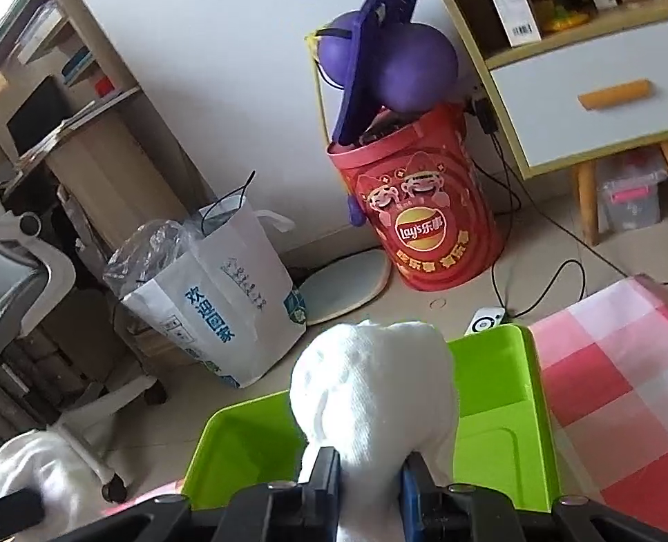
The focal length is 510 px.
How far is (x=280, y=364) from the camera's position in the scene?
3.828 feet

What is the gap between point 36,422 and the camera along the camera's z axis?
4.869ft

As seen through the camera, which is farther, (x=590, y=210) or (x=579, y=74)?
(x=590, y=210)

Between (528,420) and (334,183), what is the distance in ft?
3.333

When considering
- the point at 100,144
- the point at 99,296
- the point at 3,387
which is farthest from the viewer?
the point at 99,296

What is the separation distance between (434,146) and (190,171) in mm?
771

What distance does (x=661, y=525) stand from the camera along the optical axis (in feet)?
0.673

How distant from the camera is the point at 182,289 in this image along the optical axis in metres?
1.073

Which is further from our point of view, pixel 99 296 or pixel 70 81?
pixel 99 296

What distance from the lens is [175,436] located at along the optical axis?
3.765 feet

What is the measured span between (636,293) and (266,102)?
3.340 ft

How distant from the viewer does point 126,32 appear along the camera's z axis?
115.9 centimetres

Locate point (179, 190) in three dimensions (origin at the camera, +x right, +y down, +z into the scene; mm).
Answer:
(-463, -248, 1493)

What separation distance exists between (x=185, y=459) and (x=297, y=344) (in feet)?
1.216

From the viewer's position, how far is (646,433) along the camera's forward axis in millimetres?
255

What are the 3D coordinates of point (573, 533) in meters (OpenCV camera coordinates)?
(0.038, 0.041, 0.068)

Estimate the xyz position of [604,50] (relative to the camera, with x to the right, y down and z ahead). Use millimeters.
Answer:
(410, -360, 675)

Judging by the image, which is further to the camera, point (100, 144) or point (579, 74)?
point (100, 144)

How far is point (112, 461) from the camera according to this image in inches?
47.42

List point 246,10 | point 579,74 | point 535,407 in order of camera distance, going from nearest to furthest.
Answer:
point 535,407
point 579,74
point 246,10

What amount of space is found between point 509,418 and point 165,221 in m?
0.941

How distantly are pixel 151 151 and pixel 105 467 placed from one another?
2.894 feet

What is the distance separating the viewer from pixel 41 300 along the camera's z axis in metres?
1.052
